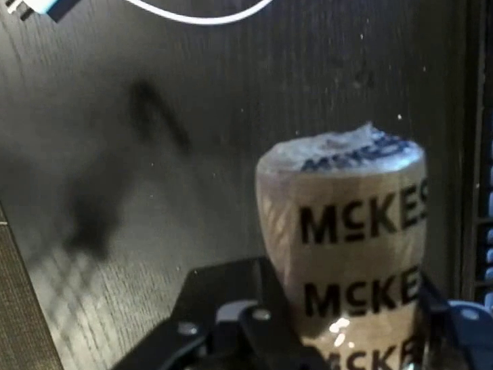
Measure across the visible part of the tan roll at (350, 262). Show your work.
Actual span ≈ 3.9 cm
Edge pixels: (275, 267), (422, 259)
Span in pixels = √((422 − 275)² + (267 − 259)²) = 147 px
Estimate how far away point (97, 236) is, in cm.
42.6
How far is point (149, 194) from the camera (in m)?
0.422
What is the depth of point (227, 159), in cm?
42.3
